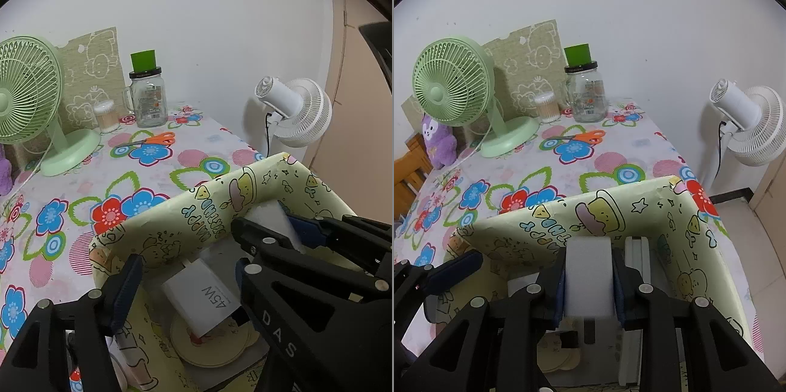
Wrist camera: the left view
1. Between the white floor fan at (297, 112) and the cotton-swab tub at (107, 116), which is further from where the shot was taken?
Looks like the white floor fan.
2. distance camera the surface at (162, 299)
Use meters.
0.159 m or so.
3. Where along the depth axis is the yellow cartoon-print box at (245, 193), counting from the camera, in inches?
Its depth is about 6.4 in.
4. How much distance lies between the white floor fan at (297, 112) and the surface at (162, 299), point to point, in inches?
I get 26.1 in.
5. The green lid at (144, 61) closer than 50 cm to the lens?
yes
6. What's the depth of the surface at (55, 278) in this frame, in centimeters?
Roughly 17.4 cm.
